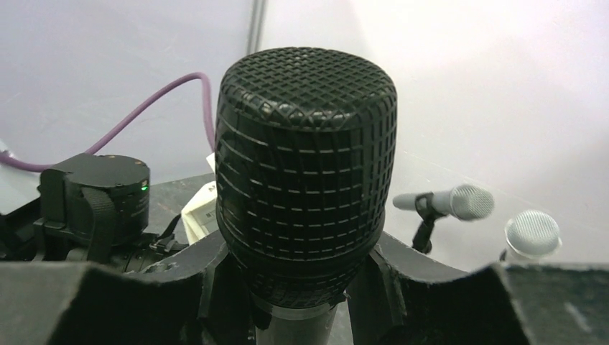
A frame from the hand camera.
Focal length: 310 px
1. Depth estimate for the spot at pixel column 424, row 167, please. In millimeters, please.
689
2. Is the spot at pixel column 98, row 178 less than 290mm away from where the picture was taken? True or false?
True.
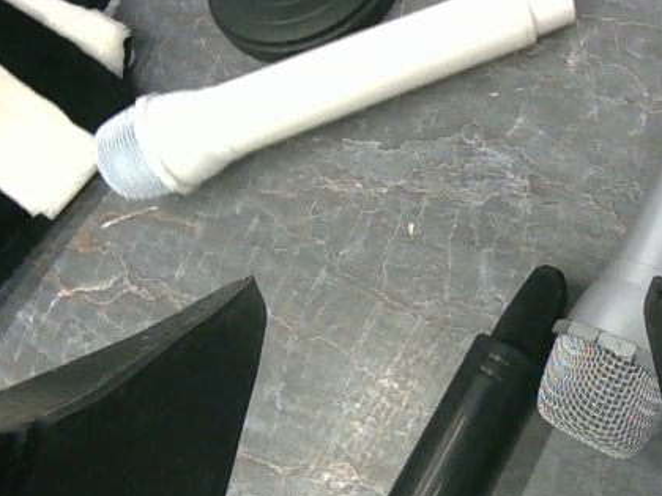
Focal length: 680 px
3. Depth estimate for the spot at pixel column 588, row 200, please. In millimeters, please.
277
4. Is the spot at pixel column 557, row 159 less than 400mm away from where the picture was taken? True or false?
True.
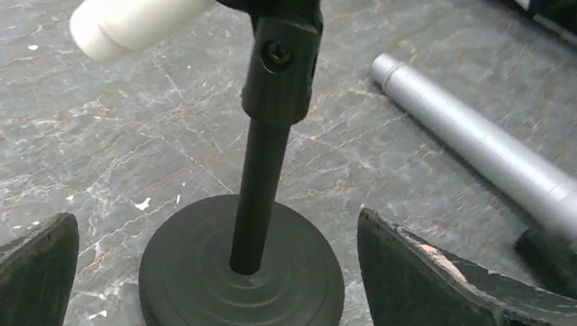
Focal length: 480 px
5. Depth estimate for the spot at pixel column 108, row 109, please. In millimeters, please.
350
6. Is the spot at pixel column 501, row 289 less than 130mm away from where the picture was taken? True or false?
True.
